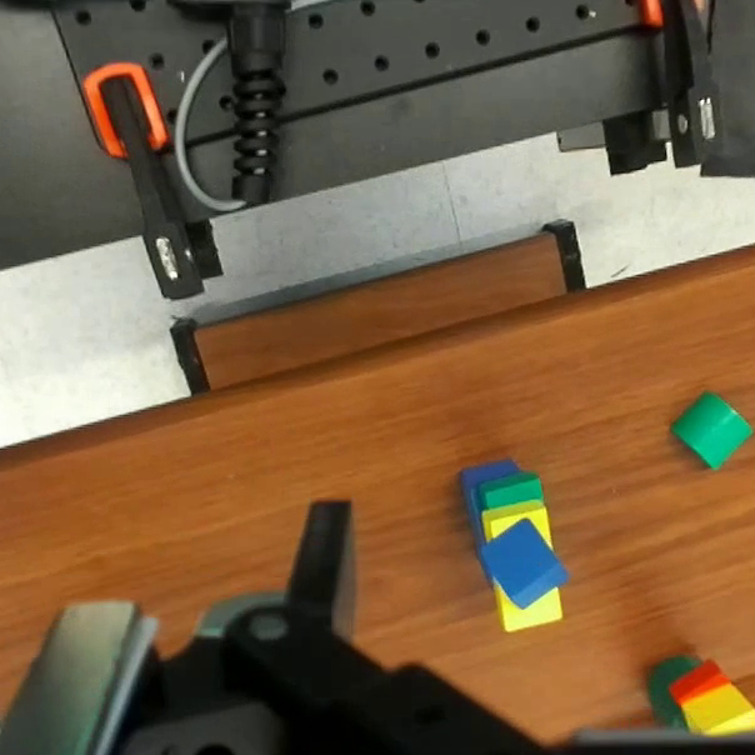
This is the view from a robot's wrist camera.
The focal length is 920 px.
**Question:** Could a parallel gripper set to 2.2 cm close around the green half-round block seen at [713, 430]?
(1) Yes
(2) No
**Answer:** 2

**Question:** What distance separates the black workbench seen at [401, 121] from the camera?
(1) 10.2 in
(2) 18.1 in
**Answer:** 2

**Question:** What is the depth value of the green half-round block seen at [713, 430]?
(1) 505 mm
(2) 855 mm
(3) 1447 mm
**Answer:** 1

